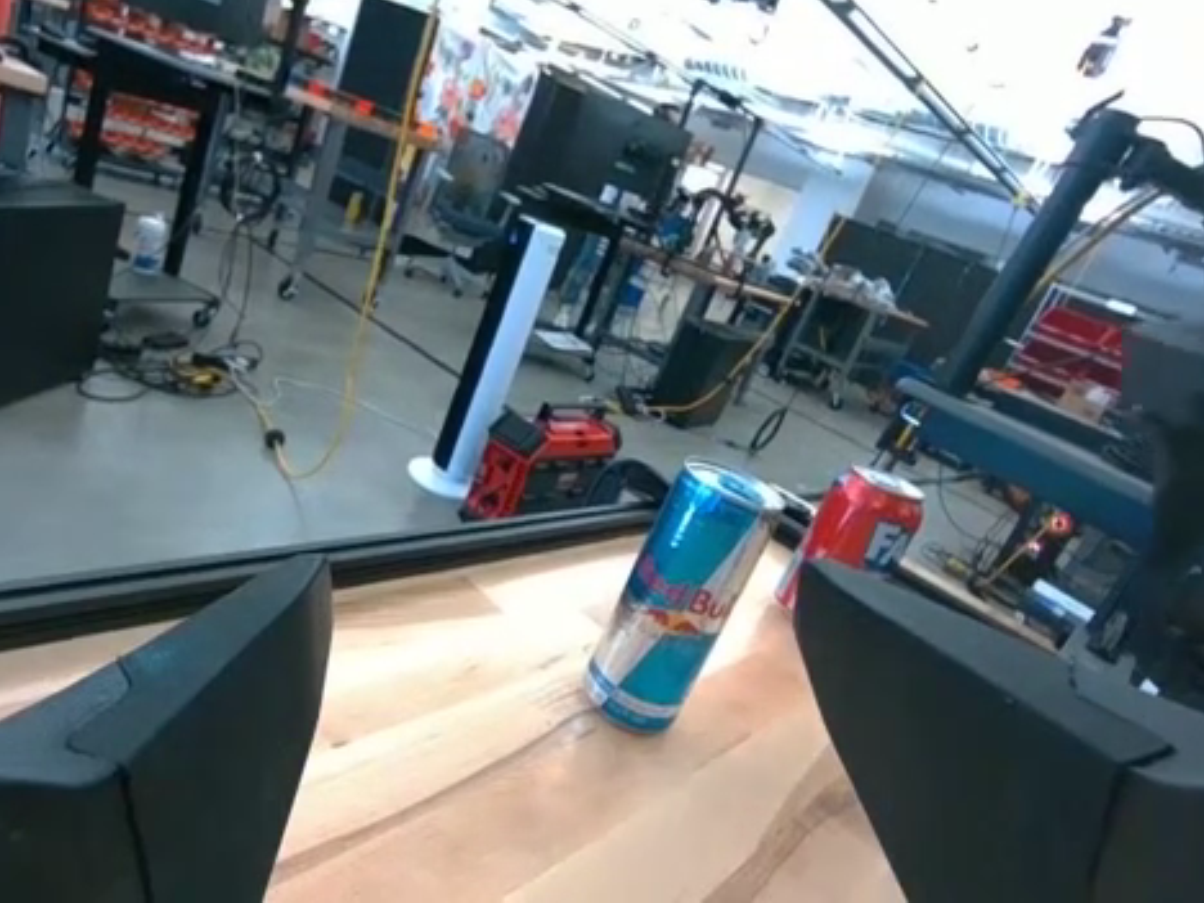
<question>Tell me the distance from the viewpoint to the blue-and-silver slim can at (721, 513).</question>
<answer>About 37.9 centimeters from the camera.</answer>
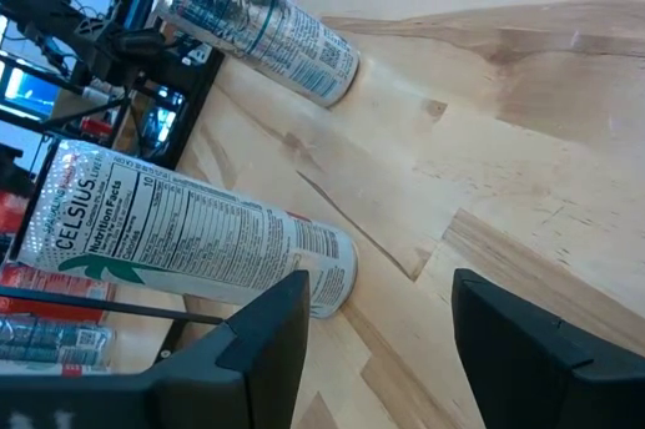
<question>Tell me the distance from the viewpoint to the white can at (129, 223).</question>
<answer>About 16.4 centimeters from the camera.</answer>
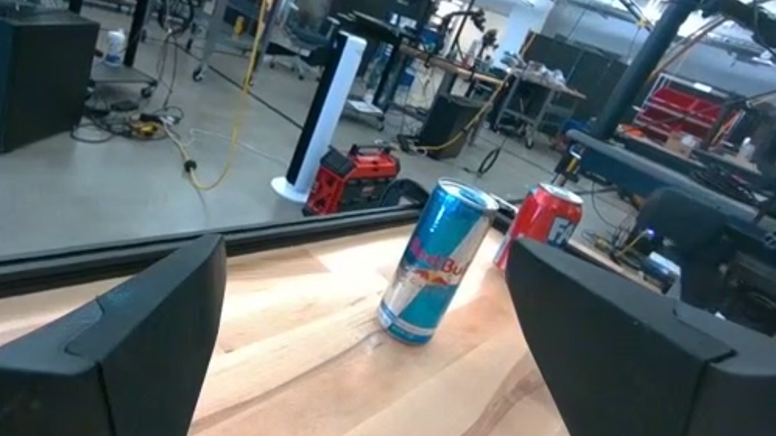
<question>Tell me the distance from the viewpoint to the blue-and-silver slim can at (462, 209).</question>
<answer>About 37.9 centimeters from the camera.</answer>
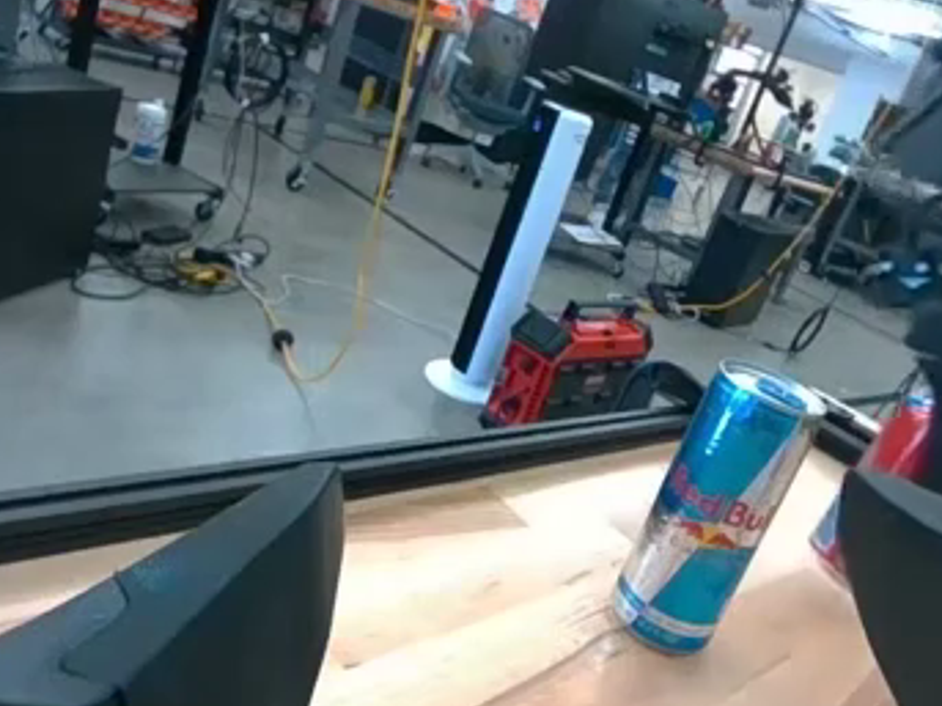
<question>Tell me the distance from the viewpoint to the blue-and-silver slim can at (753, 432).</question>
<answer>About 38.0 centimeters from the camera.</answer>
